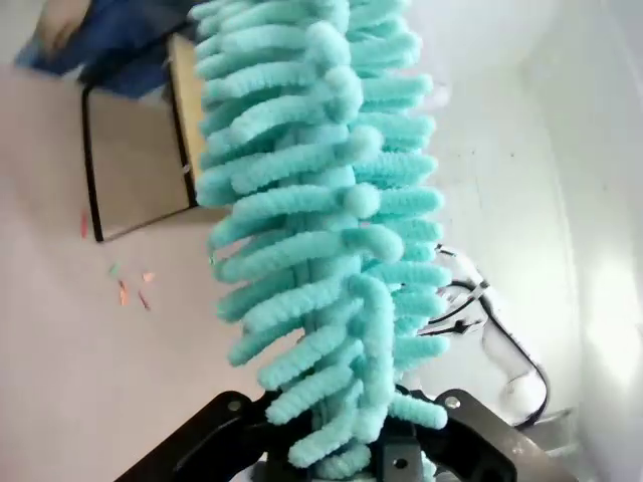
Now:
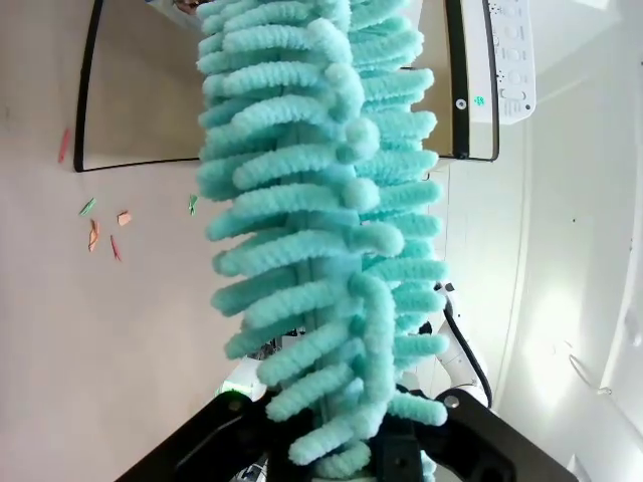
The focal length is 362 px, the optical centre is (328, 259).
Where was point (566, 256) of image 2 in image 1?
[607, 227]
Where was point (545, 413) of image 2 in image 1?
[623, 390]
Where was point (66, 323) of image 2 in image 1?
[109, 367]
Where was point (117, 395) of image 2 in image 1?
[165, 428]
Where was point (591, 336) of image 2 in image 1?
out of view
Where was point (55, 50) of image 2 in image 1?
[58, 150]
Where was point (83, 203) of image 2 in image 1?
[108, 267]
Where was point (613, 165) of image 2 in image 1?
[625, 121]
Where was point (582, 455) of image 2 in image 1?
out of view
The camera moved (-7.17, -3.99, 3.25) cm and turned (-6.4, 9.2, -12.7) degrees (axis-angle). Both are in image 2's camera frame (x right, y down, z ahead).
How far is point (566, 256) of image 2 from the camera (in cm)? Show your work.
Same point in image 1: (607, 227)
Lens distortion: too large to triangulate
Estimated depth ~ 195.3 cm
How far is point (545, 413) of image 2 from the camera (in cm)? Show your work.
Same point in image 1: (623, 390)
Lens distortion: too large to triangulate
Estimated depth ~ 188.3 cm
